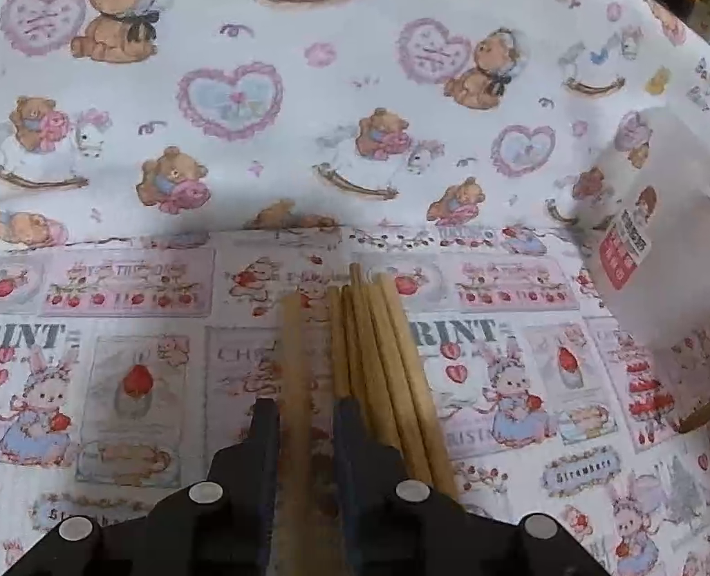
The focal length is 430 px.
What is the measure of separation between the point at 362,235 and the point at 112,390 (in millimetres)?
127

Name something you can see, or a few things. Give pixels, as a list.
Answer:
- clear plastic holder (695, 235)

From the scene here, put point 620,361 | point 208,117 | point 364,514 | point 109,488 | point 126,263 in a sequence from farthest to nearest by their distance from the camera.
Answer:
point 620,361
point 126,263
point 208,117
point 109,488
point 364,514

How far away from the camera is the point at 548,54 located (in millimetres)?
143

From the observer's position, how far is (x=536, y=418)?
0.153m

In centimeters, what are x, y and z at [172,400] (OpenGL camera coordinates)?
(-6.0, -3.8, -12.9)

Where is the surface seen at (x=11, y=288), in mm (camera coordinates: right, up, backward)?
(-147, 1, -139)

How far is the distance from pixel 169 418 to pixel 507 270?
0.167 meters

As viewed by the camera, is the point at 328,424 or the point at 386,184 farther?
the point at 386,184

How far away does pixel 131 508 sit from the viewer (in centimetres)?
10.3

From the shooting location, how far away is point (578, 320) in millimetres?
193

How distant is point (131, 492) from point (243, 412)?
0.151 ft

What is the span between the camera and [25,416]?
0.361ft

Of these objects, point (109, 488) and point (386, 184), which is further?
point (386, 184)

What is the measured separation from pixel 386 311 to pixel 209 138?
9.4 cm

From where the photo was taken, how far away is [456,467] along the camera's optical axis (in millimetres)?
135

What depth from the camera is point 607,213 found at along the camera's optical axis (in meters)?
0.231

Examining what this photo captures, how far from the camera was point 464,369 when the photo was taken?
162mm
